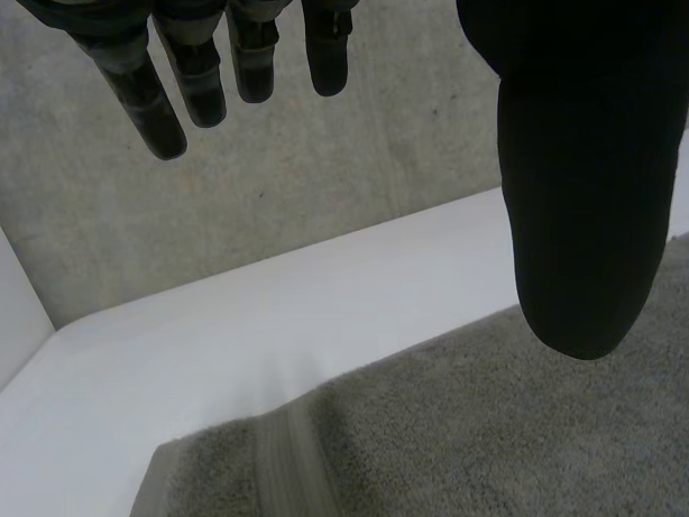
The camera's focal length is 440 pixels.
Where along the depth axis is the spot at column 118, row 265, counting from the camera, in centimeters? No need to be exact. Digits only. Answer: 67
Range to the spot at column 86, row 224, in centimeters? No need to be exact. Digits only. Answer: 64
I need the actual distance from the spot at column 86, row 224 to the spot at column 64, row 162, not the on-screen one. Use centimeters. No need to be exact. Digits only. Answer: 9
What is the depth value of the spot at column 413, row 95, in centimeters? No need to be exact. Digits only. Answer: 71
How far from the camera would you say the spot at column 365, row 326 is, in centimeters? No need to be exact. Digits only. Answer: 42
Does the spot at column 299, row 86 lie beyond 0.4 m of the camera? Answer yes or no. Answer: yes
